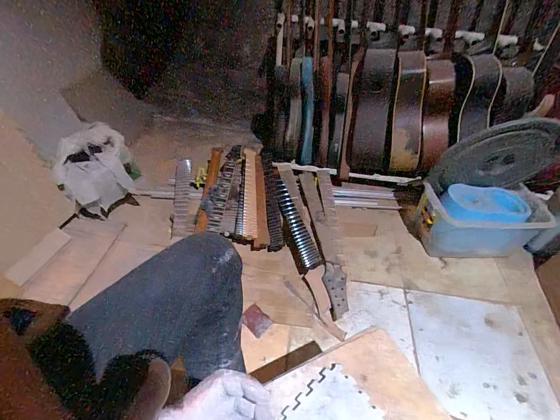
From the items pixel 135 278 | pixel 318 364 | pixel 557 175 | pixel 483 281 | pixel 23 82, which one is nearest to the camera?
pixel 135 278

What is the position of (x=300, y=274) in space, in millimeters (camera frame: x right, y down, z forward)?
(75, 237, 1104)

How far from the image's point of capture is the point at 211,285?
0.498 meters

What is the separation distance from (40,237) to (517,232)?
1704mm

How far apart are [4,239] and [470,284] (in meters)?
1.621

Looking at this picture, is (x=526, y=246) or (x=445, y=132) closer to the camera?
(x=526, y=246)

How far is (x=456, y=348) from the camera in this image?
961 mm

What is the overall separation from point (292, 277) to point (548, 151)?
3.279ft

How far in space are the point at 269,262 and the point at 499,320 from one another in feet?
2.667

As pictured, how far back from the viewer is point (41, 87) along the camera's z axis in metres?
1.002

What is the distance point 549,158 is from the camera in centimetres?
108.7

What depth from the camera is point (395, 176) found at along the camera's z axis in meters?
1.416

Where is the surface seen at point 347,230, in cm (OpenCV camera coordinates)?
(28.2, 8.5, 125.8)

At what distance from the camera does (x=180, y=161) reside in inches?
59.70

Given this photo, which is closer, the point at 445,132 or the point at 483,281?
the point at 483,281

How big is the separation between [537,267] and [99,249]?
1715mm

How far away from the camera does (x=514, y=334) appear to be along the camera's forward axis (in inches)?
39.00

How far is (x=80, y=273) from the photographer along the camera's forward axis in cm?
109.1

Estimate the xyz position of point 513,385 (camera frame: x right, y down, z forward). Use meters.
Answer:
(0.692, 0.520, 0.891)

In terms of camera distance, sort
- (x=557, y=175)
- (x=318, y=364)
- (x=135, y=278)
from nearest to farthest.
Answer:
(x=135, y=278) → (x=318, y=364) → (x=557, y=175)

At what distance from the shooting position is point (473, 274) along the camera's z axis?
1.134 meters

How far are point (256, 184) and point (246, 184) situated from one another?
1.94 inches

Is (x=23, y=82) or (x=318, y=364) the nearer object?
(x=318, y=364)
